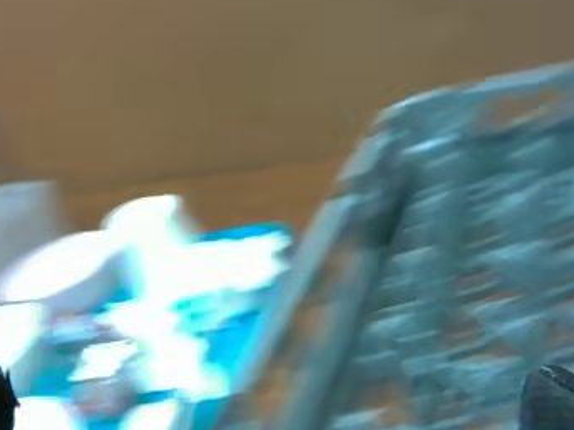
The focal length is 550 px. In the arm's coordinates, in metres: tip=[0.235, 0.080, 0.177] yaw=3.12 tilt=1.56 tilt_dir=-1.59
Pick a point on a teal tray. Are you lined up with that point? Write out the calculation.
Teal tray: at (216, 340)
Going straight down, the gripper lands: below the picture
Offset right in the picture ≈ -0.110 m
Offset up in the picture ≈ 0.263 m
Picture right, in the arm's axes = (cos(yaw), sin(yaw)) = (cos(3.12), sin(3.12)) = (-1.000, 0.022)
Picture up, in the arm's axes = (-sin(yaw), cos(yaw)) = (-0.022, -1.000)
Move = offset right × picture right + offset up × picture up = -0.110 × (-1.000, 0.022) + 0.263 × (-0.022, -1.000) = (0.104, -0.265) m
Target = tip + move = (0.235, 0.080) + (0.104, -0.265) = (0.339, -0.185) m
Length of the move = √(0.104² + (-0.265)²) = 0.285 m
Lined up (within 0.02 m)? 0.285 ≥ 0.02, so no
